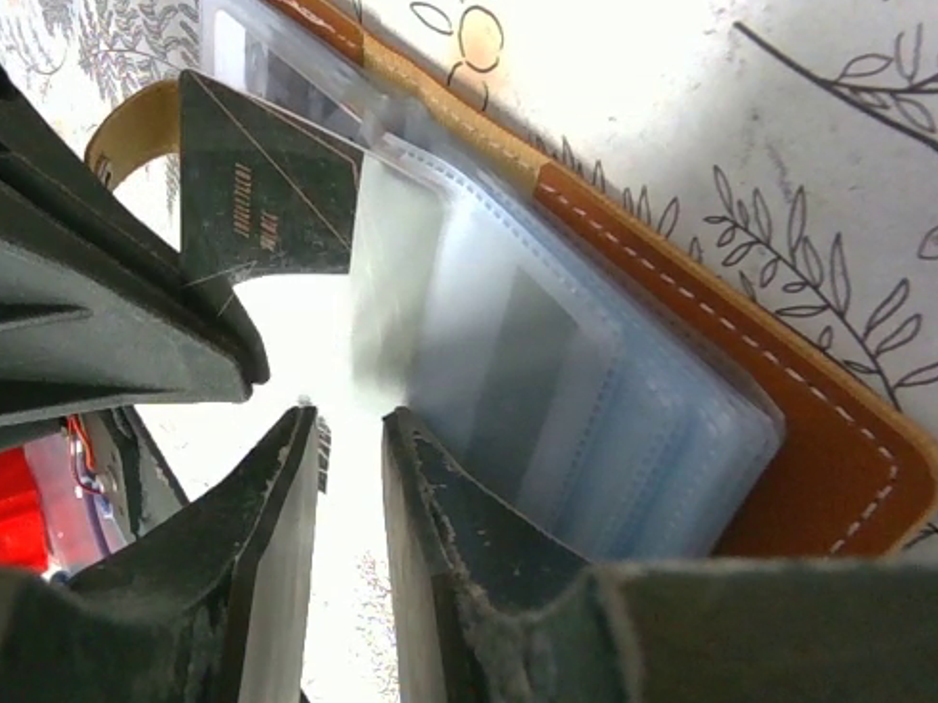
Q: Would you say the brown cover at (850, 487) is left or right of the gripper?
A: Horizontally, the brown cover at (850, 487) is offset from the gripper to the right.
